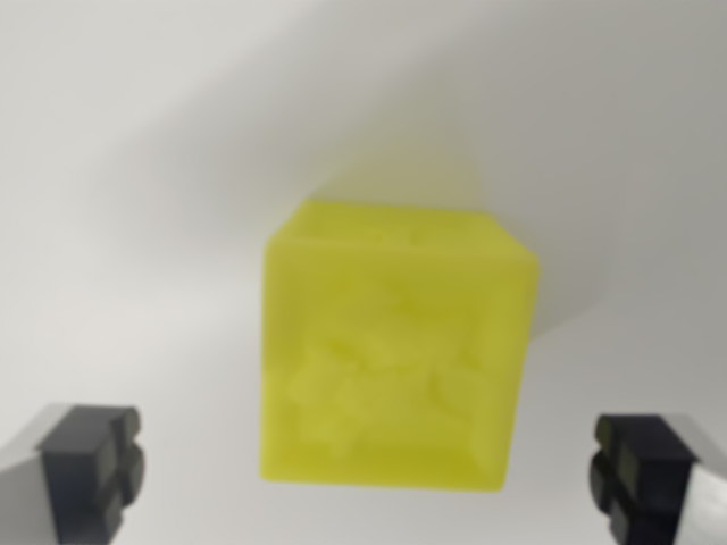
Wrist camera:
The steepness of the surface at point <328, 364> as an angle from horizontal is 2°.
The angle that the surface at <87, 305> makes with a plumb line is 90°.
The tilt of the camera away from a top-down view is 17°.
